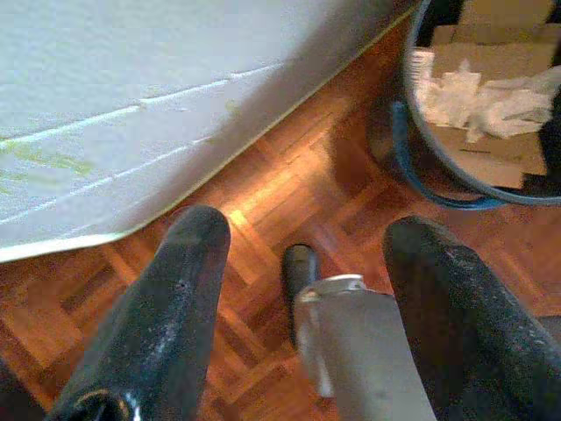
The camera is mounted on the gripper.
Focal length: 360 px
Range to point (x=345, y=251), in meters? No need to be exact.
0.65 meters.
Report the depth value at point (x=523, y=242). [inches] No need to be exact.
25 inches.
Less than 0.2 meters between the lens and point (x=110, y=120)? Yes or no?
No.
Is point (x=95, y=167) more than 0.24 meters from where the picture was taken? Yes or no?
Yes.
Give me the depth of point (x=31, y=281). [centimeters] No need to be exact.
65 centimeters.
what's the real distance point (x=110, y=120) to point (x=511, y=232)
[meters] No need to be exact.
0.67 meters.
